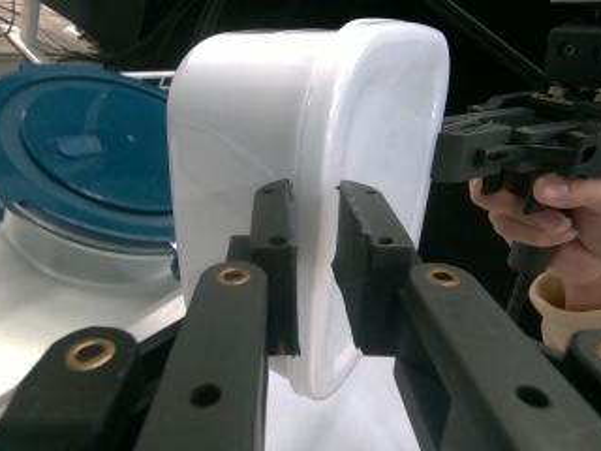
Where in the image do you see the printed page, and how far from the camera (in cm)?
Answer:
I don't see a printed page.
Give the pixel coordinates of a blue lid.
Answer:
(x=68, y=160)
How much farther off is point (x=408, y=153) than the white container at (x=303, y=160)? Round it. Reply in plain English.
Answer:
About 8cm further away.
